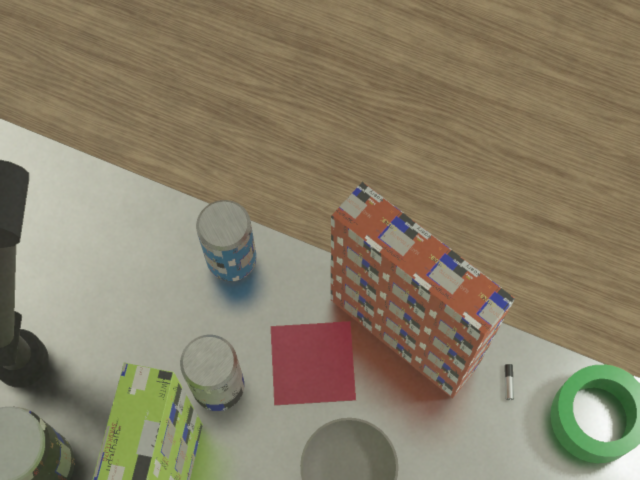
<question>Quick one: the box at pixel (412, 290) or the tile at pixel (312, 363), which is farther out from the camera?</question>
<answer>the tile</answer>
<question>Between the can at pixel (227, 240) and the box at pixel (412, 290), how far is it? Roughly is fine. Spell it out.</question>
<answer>twenty-seven centimetres</answer>
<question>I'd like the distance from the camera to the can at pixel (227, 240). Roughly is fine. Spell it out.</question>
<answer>one hundred twenty-eight centimetres</answer>
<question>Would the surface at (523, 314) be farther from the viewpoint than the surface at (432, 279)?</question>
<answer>yes</answer>
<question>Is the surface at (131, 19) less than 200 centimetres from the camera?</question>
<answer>no</answer>
